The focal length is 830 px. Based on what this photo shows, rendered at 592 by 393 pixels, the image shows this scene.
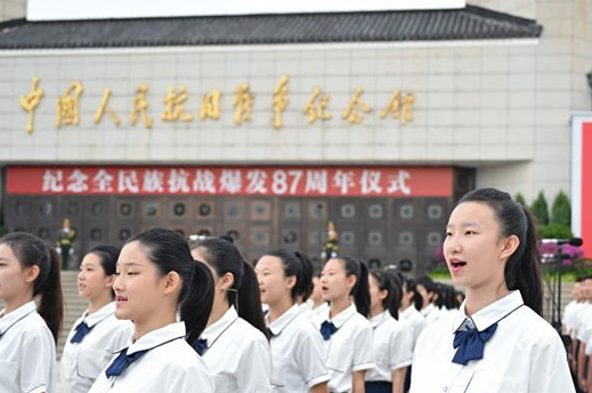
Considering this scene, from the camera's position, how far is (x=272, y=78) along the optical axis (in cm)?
1888

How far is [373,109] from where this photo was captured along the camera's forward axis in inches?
723

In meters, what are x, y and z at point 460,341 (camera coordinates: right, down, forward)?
(0.39, 0.34, 1.95)

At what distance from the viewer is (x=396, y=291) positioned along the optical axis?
562 centimetres

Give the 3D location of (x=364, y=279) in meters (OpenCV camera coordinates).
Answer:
(0.36, 0.44, 4.36)

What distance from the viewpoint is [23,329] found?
293 centimetres

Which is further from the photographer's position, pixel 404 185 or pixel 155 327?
pixel 404 185

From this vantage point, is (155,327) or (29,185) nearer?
(155,327)

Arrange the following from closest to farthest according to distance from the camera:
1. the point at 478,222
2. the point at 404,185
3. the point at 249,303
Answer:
1. the point at 478,222
2. the point at 249,303
3. the point at 404,185

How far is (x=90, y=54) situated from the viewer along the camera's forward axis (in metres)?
19.7

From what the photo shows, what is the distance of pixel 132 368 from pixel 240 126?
55.7 feet

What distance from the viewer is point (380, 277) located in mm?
5379

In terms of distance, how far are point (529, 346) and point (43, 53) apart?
19.6 m

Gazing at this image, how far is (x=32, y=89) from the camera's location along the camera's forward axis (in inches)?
790

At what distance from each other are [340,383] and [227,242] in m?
1.37

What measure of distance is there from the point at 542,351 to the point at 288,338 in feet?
5.55

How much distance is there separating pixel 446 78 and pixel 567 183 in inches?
136

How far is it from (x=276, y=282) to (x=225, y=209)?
16.3 m

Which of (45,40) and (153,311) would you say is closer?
(153,311)

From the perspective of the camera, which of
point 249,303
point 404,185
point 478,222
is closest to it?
point 478,222

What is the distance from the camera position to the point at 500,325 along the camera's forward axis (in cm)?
191

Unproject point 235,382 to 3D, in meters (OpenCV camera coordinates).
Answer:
(-0.20, 0.60, 2.69)

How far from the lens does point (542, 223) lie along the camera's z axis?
16909 millimetres
